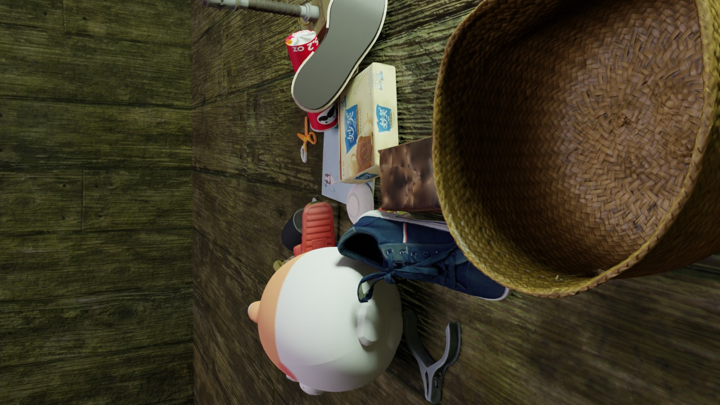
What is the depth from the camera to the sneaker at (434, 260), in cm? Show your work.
Opposite edges: (338, 243), (509, 291)
Actual span parallel to the image plane ≈ 27.3 cm
Apparent span = √((509 − 338)² + (291 − 243)²) = 178 px
Focal length ≈ 520 px
Depth = focal length × actual span / apparent span = 520 × 27.3 / 178 = 79.8 cm
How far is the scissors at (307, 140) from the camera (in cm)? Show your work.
Opposite edges: (305, 116), (304, 163)
Actual span parallel to the image plane ≈ 12.6 cm
Apparent span = √((305 − 304)² + (163 − 116)²) = 47 px
Depth = focal length × actual span / apparent span = 520 × 12.6 / 47 = 139.4 cm
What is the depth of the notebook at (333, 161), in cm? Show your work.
Opposite edges: (337, 127), (337, 201)
Actual span parallel to the image plane ≈ 17.0 cm
Apparent span = 201 − 127 = 74 px
Depth = focal length × actual span / apparent span = 520 × 17.0 / 74 = 119.5 cm
